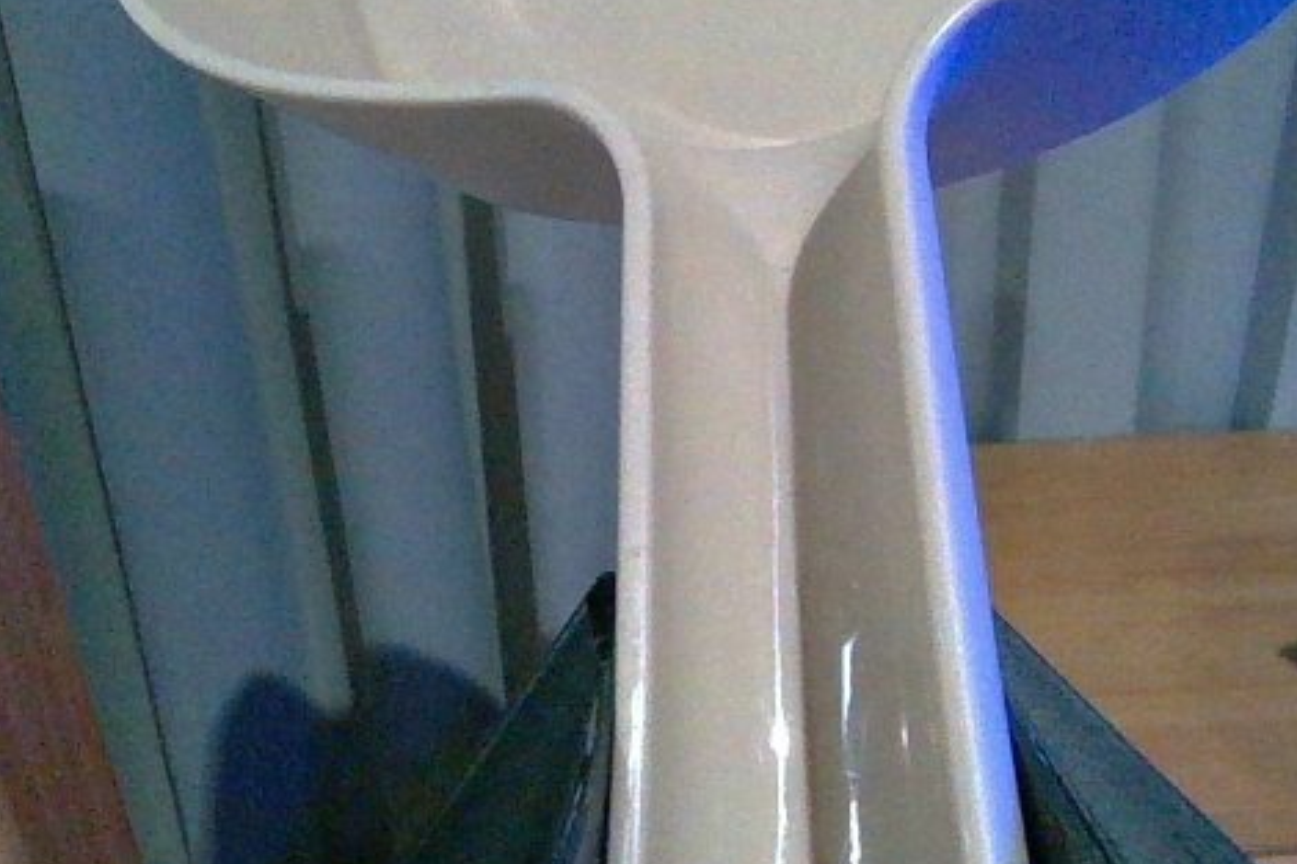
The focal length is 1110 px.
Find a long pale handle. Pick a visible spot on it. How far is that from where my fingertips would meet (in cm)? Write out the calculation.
Where the fingertips would meet: pixel (779, 614), depth ≈ 10.2 cm
Long pale handle: pixel (815, 779), depth ≈ 8.7 cm
Forward = object depth − fingertip depth = 8.7 − 10.2 = -1.5 cm
Right of the fingertips ≈ 0.2 cm
Down from the fingertips ≈ 1.0 cm
Total distance = √(forward² + right² + down²) = √((-1.5)² + 0.2² + 1.0²) = 1.8 cm
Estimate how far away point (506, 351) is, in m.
0.768
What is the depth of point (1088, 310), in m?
0.800
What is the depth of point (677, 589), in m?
0.086
